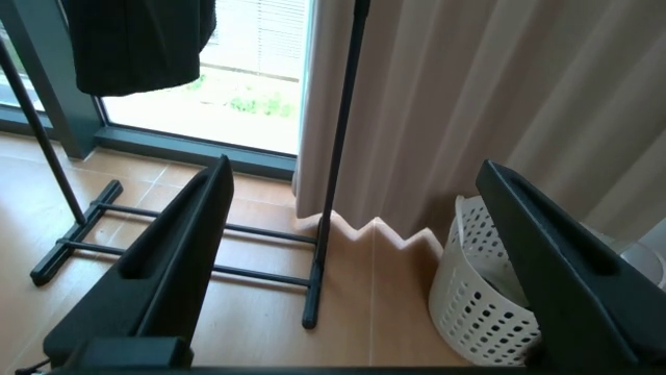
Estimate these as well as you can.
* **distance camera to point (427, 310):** 94.4cm
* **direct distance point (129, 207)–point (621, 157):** 132.1cm
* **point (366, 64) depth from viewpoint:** 76.1cm
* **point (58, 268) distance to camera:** 82.8cm
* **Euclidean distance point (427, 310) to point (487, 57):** 67.0cm
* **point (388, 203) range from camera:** 104.6cm
